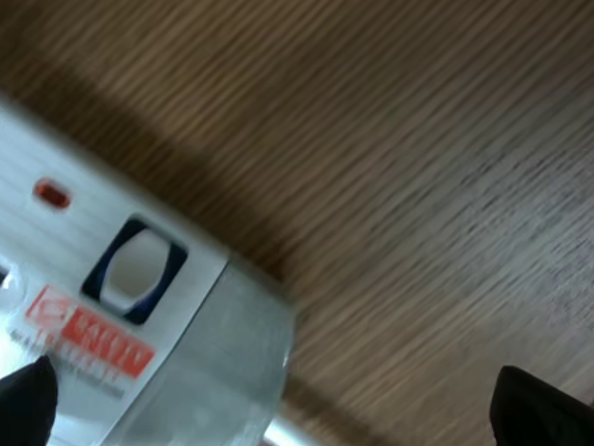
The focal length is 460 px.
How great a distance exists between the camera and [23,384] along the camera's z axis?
0.08 meters

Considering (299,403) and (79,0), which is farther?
(299,403)

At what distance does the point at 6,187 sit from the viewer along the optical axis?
89mm

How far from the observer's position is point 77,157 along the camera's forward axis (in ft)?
0.31

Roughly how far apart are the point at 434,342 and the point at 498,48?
0.09m

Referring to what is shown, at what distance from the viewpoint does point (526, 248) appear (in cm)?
14.4

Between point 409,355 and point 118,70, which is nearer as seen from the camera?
point 118,70

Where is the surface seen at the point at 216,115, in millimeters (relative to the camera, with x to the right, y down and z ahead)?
(-21, -28, 116)

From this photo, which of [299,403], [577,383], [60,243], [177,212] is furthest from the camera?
[577,383]

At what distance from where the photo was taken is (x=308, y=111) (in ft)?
0.40

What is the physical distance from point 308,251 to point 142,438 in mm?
63

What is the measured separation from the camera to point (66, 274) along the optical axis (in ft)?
0.30

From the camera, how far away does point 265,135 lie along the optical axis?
119 millimetres

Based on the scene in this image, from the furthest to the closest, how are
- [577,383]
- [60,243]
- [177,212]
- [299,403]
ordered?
[577,383]
[299,403]
[177,212]
[60,243]

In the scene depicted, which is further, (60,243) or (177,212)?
(177,212)

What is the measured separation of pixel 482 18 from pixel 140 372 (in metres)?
0.13

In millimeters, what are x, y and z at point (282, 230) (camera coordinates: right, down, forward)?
(-4, 2, 126)

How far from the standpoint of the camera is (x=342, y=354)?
0.14 meters

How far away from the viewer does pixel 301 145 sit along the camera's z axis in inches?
4.80

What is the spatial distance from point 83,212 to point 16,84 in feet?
0.13

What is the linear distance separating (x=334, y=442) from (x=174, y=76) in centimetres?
11.9

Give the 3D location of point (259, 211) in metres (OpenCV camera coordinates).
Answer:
(-0.010, -0.003, 0.123)

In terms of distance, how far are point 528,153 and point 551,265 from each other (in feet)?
0.12
